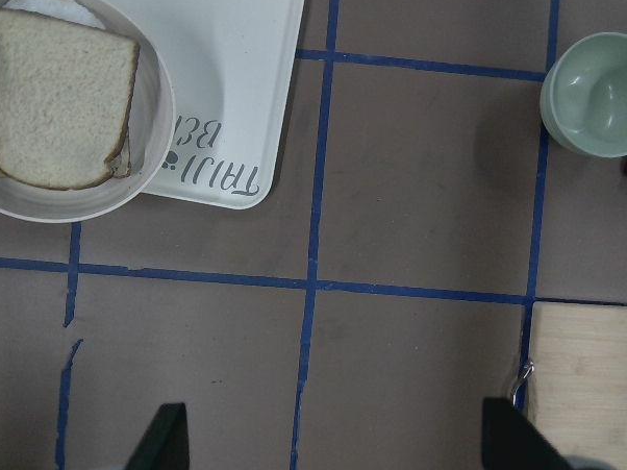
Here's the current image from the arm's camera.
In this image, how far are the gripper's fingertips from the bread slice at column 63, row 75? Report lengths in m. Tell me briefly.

0.39m, roughly.

